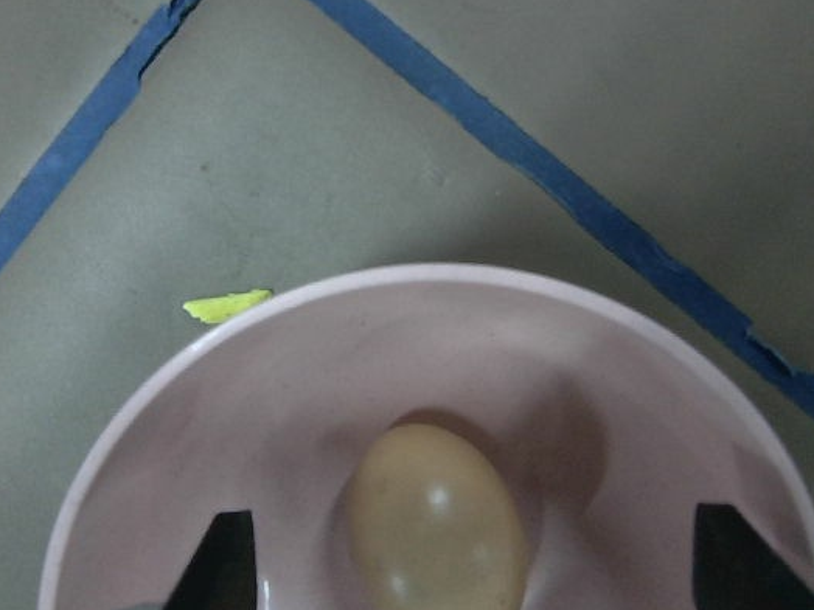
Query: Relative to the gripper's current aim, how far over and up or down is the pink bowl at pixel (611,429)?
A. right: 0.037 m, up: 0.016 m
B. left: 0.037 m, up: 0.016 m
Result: A. right: 0.037 m, up: 0.016 m
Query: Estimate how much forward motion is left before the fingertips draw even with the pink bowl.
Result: 0.020 m.
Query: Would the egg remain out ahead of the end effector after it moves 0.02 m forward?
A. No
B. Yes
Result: A. No
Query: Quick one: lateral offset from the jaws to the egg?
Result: Left: 0.007 m.
